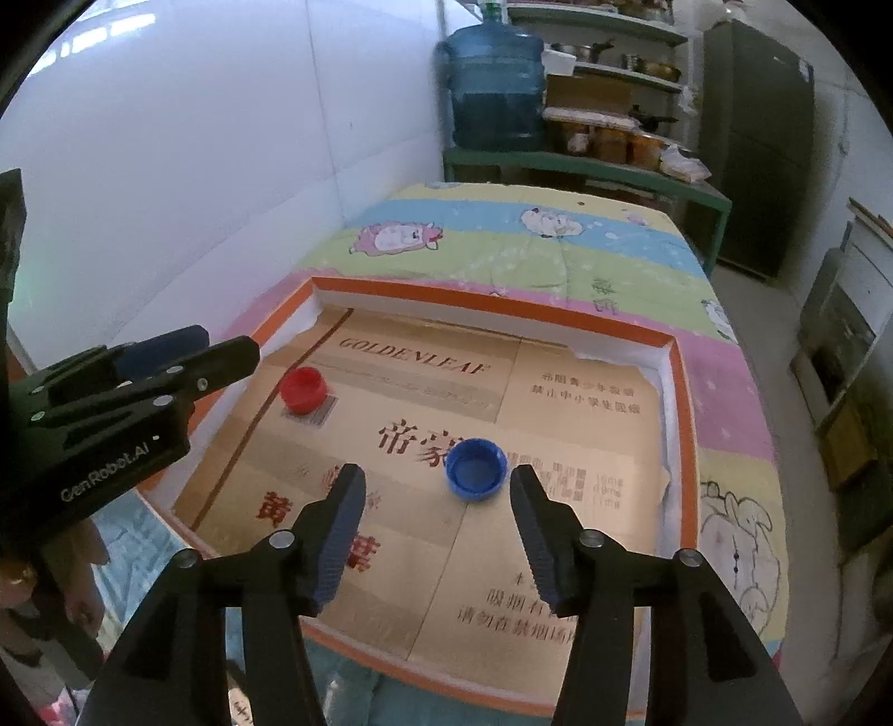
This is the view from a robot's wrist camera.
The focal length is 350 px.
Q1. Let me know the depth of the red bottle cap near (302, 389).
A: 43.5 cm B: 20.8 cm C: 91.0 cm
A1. B

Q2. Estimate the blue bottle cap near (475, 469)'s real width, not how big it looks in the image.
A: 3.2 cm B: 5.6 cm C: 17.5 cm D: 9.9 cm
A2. A

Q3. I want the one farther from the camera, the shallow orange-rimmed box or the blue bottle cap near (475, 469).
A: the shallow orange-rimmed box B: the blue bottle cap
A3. A

